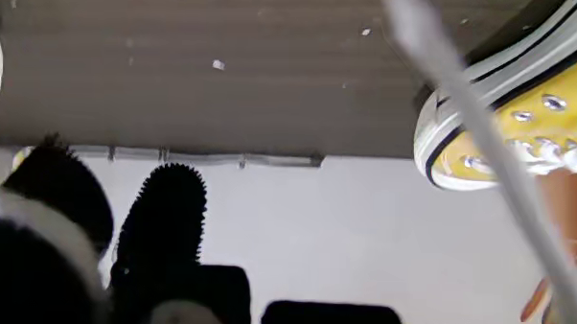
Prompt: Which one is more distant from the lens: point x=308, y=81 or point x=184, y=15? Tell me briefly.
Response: Point x=308, y=81, it's more distant.

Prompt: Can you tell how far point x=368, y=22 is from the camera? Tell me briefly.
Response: Point x=368, y=22 sits about 23.3 cm away.

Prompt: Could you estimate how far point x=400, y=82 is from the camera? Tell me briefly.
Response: It's about 29.8 cm away.

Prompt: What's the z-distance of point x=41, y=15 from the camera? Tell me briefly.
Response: 22.1 cm from the camera.

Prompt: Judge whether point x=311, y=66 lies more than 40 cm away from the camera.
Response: no

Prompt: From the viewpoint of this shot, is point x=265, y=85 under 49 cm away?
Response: yes

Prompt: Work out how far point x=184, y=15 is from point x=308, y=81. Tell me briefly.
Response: The distance is about 9.1 cm.

